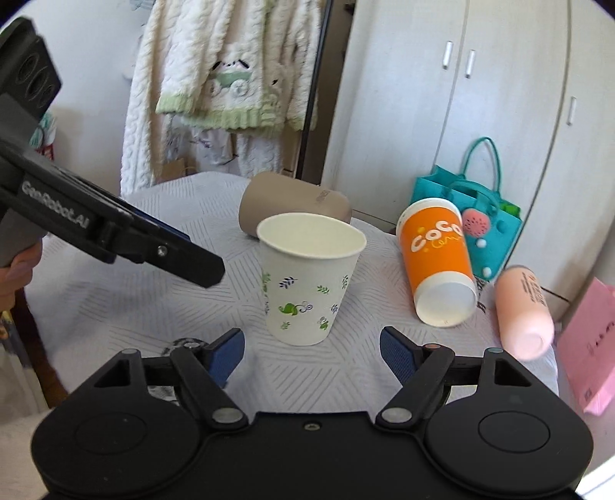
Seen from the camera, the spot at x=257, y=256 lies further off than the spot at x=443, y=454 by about 25.4 centimetres.
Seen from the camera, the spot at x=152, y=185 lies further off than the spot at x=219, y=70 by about 27.9 centimetres.
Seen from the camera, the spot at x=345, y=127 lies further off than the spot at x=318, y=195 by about 57.9 centimetres.
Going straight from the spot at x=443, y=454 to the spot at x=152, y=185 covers 104.8 centimetres.
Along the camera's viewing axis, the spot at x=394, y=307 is 26.7 centimetres out.
